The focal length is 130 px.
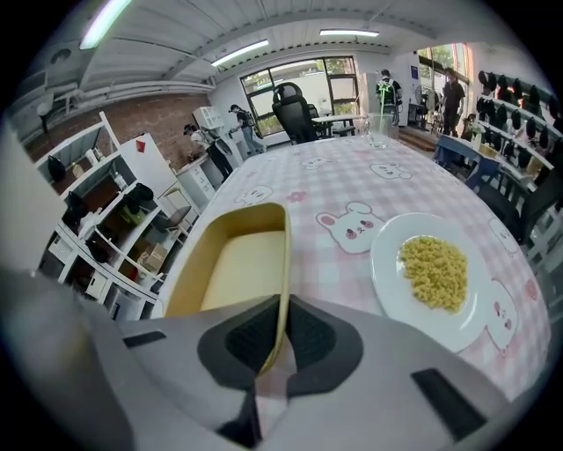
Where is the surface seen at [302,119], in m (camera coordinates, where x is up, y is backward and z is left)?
(0.852, -0.853, -0.140)

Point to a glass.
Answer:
[378, 130]

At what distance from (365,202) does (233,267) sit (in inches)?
8.30

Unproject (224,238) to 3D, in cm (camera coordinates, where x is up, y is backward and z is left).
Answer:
(-1.2, -18.0, 8.4)

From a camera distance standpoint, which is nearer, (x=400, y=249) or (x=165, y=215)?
(x=400, y=249)

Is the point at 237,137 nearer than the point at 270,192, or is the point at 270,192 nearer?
the point at 270,192

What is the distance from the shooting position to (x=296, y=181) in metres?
0.283

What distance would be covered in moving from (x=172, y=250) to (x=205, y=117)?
137.07 inches

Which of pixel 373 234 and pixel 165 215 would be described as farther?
pixel 165 215

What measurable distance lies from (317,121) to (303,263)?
2142mm

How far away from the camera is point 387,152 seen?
293 mm

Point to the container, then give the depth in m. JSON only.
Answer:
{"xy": [234, 269], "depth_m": 0.153}

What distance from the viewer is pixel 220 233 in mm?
174

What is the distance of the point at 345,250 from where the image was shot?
14.4 centimetres

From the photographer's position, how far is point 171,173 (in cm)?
157.1

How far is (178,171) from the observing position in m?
2.119

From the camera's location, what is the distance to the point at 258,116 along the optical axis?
12.223 ft

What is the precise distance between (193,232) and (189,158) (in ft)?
11.193

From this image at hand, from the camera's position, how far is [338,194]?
0.710 feet
